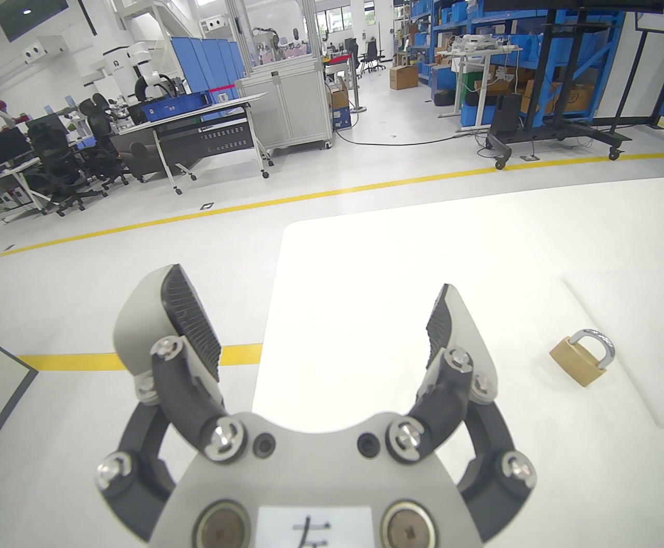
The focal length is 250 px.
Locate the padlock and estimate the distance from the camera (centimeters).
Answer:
[580,360], 22.9 centimeters

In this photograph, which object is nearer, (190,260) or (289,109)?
(190,260)

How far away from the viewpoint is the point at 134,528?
52 millimetres

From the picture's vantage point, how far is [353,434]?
61 millimetres

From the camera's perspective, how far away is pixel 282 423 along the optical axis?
0.863 feet

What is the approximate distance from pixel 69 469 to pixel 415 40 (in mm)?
8385

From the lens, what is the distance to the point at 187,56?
462.3 centimetres

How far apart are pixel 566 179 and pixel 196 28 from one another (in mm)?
6946

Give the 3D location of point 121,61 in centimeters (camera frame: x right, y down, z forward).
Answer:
(-237.4, -250.2, 264.2)

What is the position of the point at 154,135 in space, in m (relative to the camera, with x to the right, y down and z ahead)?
(-1.723, -1.426, 2.442)

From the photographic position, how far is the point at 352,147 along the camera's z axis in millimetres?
2934

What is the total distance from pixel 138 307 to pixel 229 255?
5.708ft

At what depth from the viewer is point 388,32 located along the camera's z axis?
575.2cm

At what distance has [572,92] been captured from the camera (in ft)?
6.764

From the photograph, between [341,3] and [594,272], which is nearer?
[594,272]

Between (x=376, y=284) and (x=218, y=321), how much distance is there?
45.96 inches

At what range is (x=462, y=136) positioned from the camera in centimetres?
266.1

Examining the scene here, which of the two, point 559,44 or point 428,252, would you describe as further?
point 559,44
